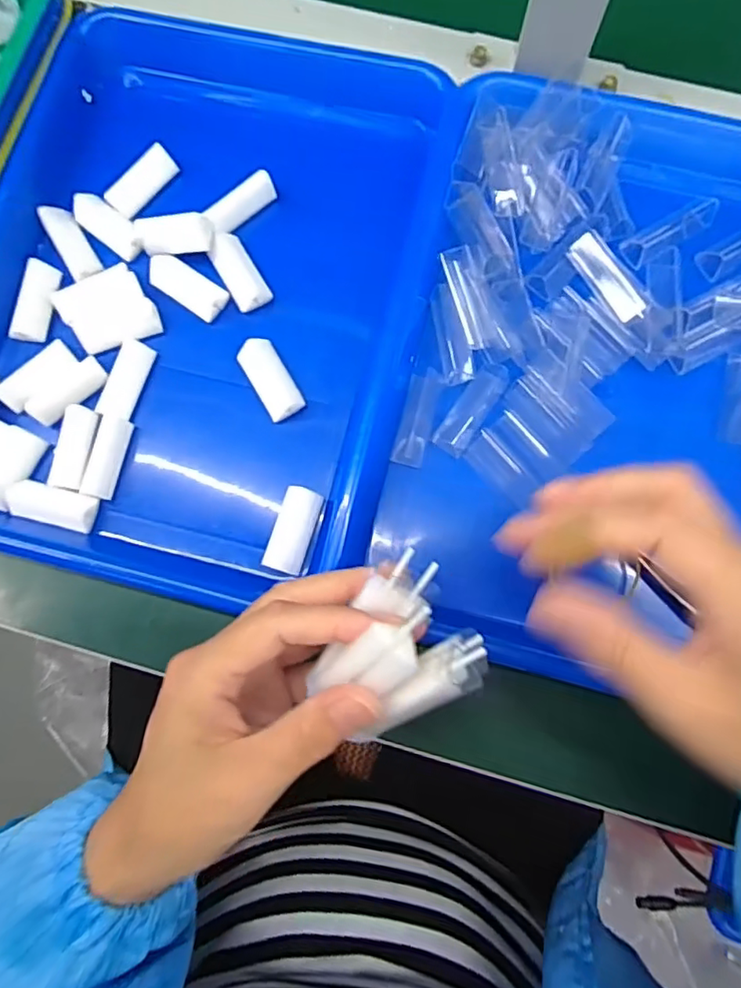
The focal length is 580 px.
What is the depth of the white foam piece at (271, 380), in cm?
33.0
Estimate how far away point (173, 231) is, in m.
0.330
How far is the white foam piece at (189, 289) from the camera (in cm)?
34.1
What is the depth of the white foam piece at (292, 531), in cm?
31.5
